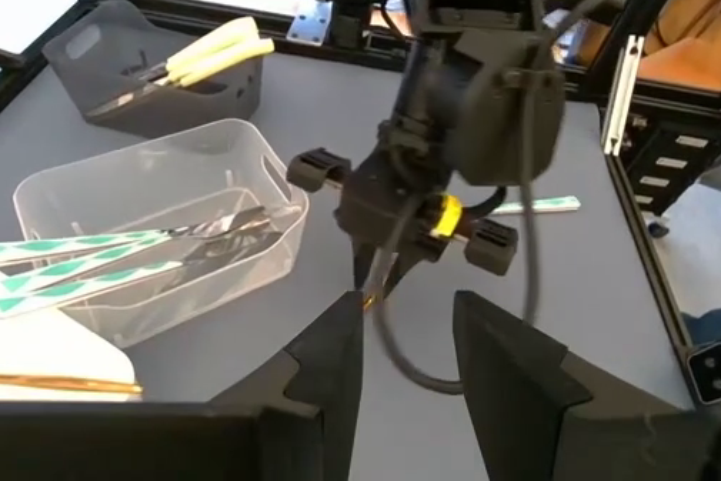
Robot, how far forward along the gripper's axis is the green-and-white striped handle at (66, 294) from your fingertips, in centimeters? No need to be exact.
16 centimeters
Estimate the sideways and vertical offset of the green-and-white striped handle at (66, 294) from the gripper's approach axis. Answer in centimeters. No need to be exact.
20 centimeters to the left / 8 centimeters down
